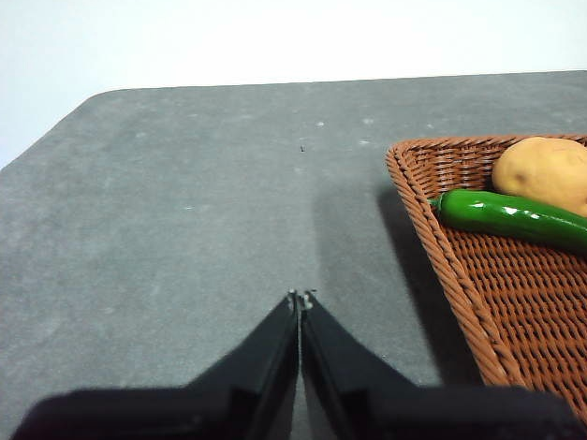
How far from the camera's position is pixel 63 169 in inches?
19.07

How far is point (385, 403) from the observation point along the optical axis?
0.05 m

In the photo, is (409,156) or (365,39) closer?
(409,156)

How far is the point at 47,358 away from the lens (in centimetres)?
26.8

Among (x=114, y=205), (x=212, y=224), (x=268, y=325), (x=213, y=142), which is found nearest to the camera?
(x=268, y=325)

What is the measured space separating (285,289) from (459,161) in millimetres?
191

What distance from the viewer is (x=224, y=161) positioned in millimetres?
487

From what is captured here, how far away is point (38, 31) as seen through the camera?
679 millimetres

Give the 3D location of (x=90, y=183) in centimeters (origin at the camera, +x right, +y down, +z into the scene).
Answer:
(-21.5, -3.9, 45.6)

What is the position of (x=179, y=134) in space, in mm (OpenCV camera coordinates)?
(-149, -112, 560)

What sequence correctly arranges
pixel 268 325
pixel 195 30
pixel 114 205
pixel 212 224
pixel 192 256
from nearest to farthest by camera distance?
pixel 268 325 → pixel 192 256 → pixel 212 224 → pixel 114 205 → pixel 195 30

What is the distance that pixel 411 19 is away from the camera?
2.256 ft

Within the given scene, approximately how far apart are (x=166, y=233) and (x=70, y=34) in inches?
19.65

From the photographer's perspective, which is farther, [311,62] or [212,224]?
[311,62]

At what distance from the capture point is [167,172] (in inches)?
18.51

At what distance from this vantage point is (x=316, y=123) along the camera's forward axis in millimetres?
574

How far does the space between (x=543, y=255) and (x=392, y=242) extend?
0.11m

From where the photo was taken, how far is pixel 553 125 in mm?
535

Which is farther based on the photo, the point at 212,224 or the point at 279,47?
the point at 279,47

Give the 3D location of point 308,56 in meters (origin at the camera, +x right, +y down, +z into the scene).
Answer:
(0.025, -0.275, 0.716)

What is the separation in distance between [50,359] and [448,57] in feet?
2.35

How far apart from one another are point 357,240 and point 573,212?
6.31 inches

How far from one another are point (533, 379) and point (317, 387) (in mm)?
189
